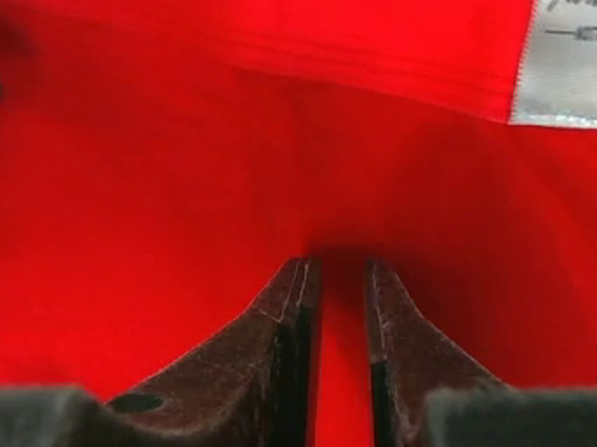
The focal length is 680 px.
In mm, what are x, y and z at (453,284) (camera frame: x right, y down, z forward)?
(32, 12, 138)

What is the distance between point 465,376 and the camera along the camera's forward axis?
0.268 ft

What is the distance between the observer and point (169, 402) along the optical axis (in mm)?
75

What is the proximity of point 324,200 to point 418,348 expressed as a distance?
0.193 ft

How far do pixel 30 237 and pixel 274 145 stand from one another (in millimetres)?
84

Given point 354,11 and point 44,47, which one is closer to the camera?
point 354,11

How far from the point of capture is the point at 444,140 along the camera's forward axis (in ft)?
0.41

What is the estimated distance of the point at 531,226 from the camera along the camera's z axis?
0.412ft

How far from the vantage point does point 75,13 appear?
15.4cm

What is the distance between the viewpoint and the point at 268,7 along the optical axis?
0.435 feet

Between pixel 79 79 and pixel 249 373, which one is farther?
pixel 79 79

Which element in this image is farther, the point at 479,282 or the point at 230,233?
the point at 230,233

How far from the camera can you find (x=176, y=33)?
0.14m

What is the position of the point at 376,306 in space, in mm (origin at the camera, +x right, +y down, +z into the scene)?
(13, 13, 111)

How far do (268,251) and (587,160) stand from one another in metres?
0.07

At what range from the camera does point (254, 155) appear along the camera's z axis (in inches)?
5.89

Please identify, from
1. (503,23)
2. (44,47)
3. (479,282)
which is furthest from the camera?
(44,47)

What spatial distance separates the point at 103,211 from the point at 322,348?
2.58 inches

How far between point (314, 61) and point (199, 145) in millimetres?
37

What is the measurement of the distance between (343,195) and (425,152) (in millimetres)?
21

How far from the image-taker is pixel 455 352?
0.09 m

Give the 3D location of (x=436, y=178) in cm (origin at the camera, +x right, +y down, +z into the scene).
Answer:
(2.7, -0.9, 13.1)

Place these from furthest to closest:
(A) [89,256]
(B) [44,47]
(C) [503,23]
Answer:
1. (A) [89,256]
2. (B) [44,47]
3. (C) [503,23]
